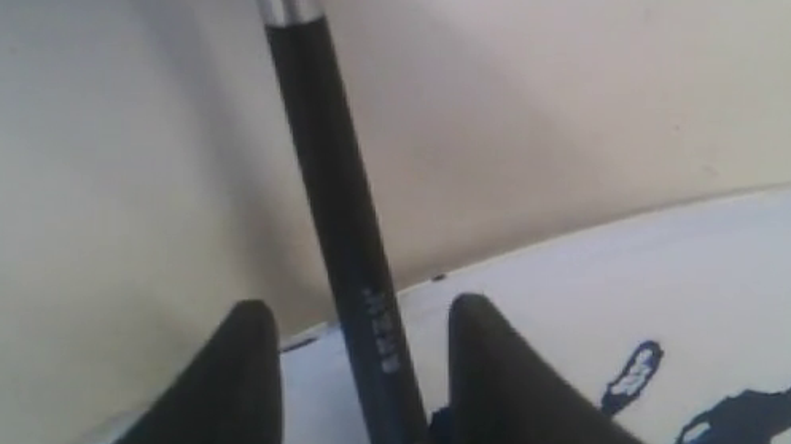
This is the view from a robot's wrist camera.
Which way should you move, and how far in each direction, so you point directly at the navy paint puddle at column 780, row 440? No need to be exact. Reply in plain English. Go 4 inches right and 2 inches down.
In the camera's picture, would you move the gripper up or down to point at the brush at column 319, row 105? Reply in plain English. Shift up, then it points at the brush at column 319, row 105.
